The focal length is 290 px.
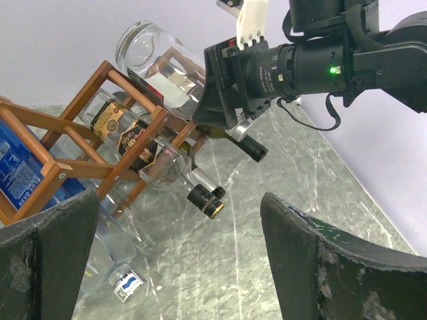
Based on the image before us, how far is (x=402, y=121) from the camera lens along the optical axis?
738 millimetres

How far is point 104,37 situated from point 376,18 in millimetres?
491

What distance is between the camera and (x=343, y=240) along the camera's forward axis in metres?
0.090

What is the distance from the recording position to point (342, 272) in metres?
0.076

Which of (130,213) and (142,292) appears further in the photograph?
(130,213)

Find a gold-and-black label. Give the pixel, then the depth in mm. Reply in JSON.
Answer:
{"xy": [132, 139], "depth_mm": 419}

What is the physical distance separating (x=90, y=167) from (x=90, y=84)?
0.143 m

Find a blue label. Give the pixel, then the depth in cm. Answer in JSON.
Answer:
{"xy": [9, 163], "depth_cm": 33.6}

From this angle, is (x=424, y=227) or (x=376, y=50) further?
(x=424, y=227)

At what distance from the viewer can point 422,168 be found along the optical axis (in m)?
0.714

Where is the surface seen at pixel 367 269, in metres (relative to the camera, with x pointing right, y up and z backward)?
(0.034, -0.024, -0.066)

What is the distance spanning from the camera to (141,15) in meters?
0.571

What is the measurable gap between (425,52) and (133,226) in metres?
0.462

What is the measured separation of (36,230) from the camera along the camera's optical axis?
8.4 centimetres

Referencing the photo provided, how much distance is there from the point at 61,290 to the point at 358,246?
100 millimetres

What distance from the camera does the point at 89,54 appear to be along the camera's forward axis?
0.587 meters

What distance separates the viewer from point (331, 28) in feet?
0.887

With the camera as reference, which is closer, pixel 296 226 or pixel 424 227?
pixel 296 226

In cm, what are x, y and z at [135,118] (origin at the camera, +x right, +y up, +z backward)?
(-11.9, 6.3, -43.1)
